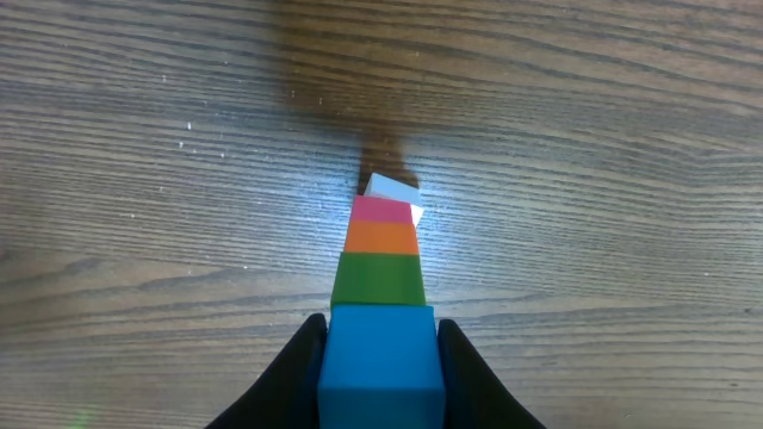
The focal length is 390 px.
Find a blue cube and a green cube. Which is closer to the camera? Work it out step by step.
Blue cube: at (379, 383), depth ≈ 7.3 cm
Green cube: at (377, 278), depth ≈ 11.2 cm
Comparison: 7.3 < 11.2
Closer to the camera: blue cube
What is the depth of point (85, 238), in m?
0.214
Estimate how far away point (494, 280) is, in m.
0.224
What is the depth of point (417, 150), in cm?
19.3
